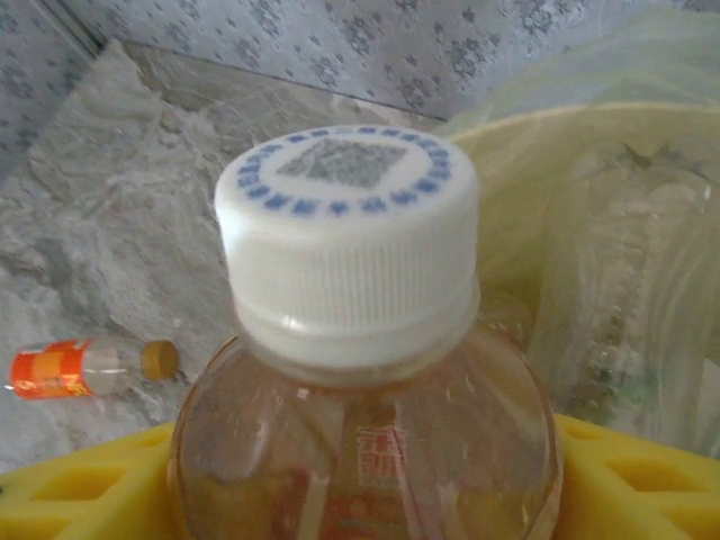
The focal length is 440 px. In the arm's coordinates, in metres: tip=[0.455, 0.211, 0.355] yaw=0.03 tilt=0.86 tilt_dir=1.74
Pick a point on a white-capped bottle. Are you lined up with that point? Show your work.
White-capped bottle: pixel (360, 371)
Where the gripper would land if lowered vertically: (366, 436)
Offset right in the picture ≈ 0.005 m
Offset up in the picture ≈ 0.007 m
Picture right, in the arm's axes = (cos(yaw), sin(yaw)) = (cos(0.03), sin(0.03)) = (1.000, 0.030)
Picture up, in the arm's axes = (-sin(yaw), cos(yaw)) = (-0.030, 1.000)
Move = offset right · picture right + offset up · picture up = 0.005 · (1.000, 0.030) + 0.007 · (-0.030, 1.000) = (0.005, 0.007) m
Target = tip + move = (0.455, 0.211) + (0.005, 0.007) = (0.460, 0.218) m
Distance to move = √(0.005² + 0.007²) = 0.009 m
Lined up (within 0.02 m)? 0.009 < 0.02, so yes
